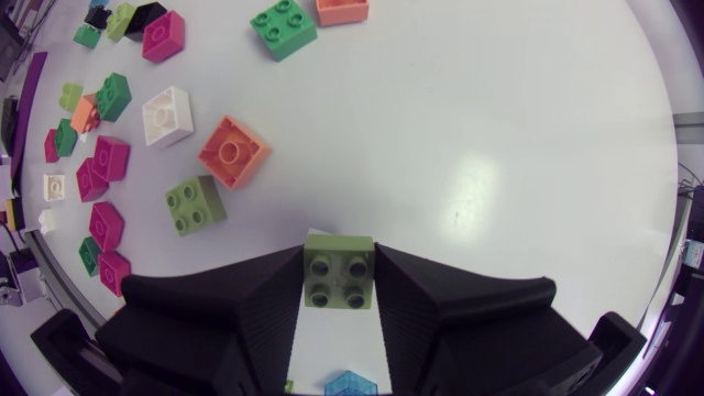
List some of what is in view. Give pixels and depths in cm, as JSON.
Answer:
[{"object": "green brick", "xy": [196, 206], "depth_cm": 13.5}, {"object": "olive-green brick", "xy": [339, 271], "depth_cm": 9.8}, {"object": "orange brick", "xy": [232, 151], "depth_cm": 13.5}]

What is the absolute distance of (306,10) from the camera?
14.4 cm

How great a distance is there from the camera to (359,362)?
0.158m

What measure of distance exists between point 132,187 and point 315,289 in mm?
179

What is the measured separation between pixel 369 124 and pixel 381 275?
92mm

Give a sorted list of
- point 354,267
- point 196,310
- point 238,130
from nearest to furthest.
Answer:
point 196,310 → point 354,267 → point 238,130

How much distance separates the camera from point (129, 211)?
0.516 feet

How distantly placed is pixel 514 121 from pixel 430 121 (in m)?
0.068

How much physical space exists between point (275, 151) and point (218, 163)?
36 mm

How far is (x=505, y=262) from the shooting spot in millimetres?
150

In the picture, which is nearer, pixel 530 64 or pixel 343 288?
pixel 343 288

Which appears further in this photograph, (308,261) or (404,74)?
(404,74)

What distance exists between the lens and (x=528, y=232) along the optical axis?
149 millimetres

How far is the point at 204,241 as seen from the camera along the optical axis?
15.6 centimetres

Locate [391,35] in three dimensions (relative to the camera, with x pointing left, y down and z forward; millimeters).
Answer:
(-33, -100, 144)

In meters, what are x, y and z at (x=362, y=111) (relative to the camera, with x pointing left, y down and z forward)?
(-0.012, -0.045, 0.148)

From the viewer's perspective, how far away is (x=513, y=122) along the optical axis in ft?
0.474

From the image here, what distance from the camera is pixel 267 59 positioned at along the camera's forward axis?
5.80 inches
